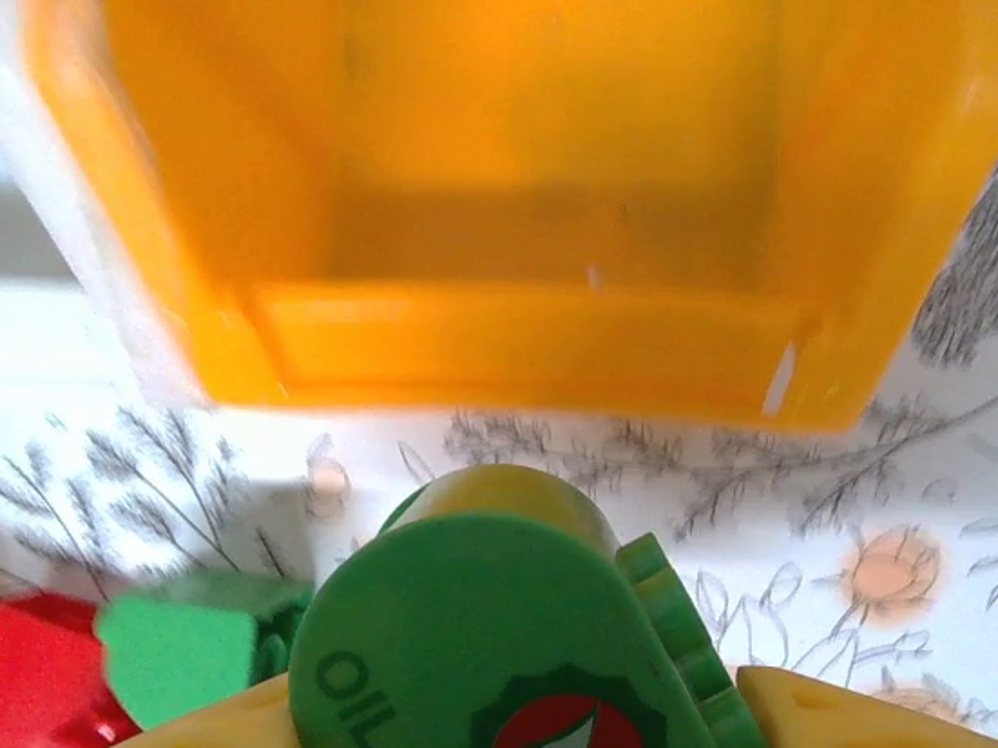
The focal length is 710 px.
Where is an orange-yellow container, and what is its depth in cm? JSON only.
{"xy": [640, 207], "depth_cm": 15.8}
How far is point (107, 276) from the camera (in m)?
0.109
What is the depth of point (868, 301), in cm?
10.5
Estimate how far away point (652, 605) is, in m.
0.075
